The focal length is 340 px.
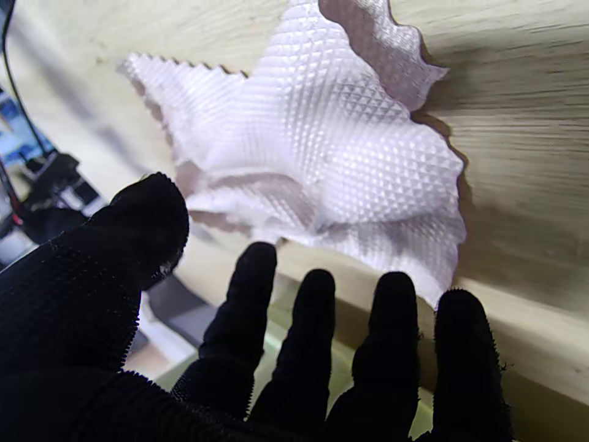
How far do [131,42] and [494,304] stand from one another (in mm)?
265

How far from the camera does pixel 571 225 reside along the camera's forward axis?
0.383 ft

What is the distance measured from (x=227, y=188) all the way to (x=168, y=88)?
0.079m

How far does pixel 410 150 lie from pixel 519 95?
0.039 meters

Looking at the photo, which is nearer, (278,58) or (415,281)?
(278,58)

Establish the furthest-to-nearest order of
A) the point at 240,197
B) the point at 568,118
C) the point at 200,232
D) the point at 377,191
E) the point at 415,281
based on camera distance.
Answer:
the point at 200,232
the point at 240,197
the point at 415,281
the point at 377,191
the point at 568,118

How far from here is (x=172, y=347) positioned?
2.885 feet

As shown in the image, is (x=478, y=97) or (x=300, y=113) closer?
(x=478, y=97)

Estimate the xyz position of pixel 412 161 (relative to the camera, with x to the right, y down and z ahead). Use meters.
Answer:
(0.046, -0.023, 0.133)

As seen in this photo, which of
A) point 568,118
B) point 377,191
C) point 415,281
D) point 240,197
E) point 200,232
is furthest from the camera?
point 200,232

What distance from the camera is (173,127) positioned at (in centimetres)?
26.7

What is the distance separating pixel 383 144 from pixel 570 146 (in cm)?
5.9

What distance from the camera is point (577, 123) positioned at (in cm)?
9.5

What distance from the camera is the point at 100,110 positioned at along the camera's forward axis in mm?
358

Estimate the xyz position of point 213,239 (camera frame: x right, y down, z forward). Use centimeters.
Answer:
(-11.3, 2.6, 46.2)

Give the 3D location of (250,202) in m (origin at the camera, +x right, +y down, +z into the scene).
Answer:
(-0.029, -0.012, 0.217)

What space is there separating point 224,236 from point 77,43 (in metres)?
0.234

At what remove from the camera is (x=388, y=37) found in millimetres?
110

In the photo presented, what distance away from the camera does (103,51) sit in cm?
25.3

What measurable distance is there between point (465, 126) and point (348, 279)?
0.171 meters

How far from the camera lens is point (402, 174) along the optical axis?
0.139m

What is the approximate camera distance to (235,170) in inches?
8.85

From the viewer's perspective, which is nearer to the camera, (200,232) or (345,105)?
(345,105)
